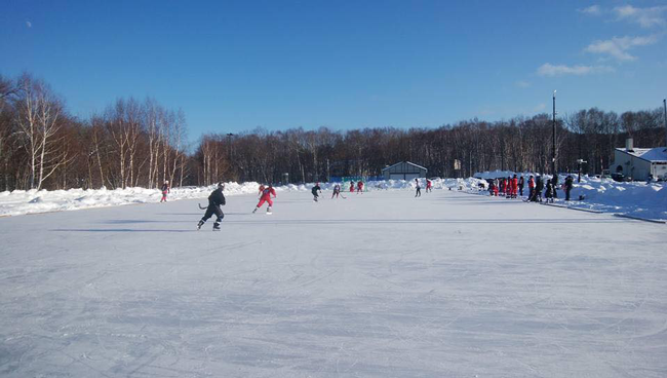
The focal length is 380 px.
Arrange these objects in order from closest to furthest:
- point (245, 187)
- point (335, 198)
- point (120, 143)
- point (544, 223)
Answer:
point (544, 223), point (335, 198), point (120, 143), point (245, 187)

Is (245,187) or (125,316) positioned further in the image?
(245,187)

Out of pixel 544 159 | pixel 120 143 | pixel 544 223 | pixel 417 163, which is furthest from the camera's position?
pixel 417 163

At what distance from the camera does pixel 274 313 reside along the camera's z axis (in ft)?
11.1

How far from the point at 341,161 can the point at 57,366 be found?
241 ft

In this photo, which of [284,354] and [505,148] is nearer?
[284,354]

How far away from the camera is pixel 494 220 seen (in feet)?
35.7

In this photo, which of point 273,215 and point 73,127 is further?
point 73,127

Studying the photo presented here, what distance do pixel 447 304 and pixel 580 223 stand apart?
8.18 m

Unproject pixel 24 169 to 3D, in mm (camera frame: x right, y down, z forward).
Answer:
(-26120, -1603, 31703)

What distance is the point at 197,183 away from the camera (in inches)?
2862

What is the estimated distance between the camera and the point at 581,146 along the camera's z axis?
65.1m

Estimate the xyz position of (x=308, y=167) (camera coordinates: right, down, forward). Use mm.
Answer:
(-4900, -4100, 73188)

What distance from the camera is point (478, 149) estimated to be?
2844 inches

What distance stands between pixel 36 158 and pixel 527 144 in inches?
2705

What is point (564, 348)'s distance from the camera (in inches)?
102

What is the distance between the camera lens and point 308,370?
92.2 inches

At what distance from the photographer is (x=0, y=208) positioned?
1572cm

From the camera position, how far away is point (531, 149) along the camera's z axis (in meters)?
66.6

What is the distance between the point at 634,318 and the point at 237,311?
11.2 ft

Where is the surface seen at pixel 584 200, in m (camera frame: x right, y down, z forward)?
(11.80, 0.55, 17.66)

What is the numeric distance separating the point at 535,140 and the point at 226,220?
221 feet

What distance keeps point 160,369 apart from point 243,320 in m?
0.88
